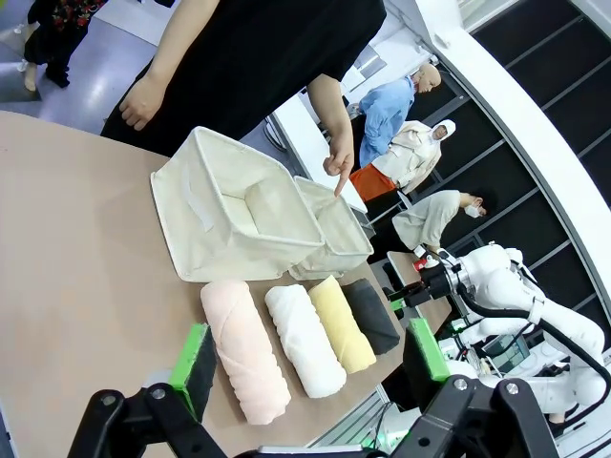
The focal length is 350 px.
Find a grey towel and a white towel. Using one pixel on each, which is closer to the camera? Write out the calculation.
Grey towel: pixel (369, 312), depth ≈ 87.4 cm
White towel: pixel (304, 339), depth ≈ 57.9 cm
Compare the depths: 57.9 < 87.4
Answer: white towel
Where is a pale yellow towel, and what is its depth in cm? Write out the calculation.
Location: (350, 345)
Opposite edges: (320, 283), (363, 369)
Size in pixels = √((363 - 320)² + (369 - 283)²) = 96 px
Physical size ≈ 20.9 cm
Depth = focal length · physical size / size in pixels = 350 · 20.9 / 96 = 76.2 cm
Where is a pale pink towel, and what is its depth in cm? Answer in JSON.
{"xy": [246, 357], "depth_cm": 44.7}
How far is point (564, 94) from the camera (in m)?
3.070
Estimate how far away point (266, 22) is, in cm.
58.2
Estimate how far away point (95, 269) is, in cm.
38.9
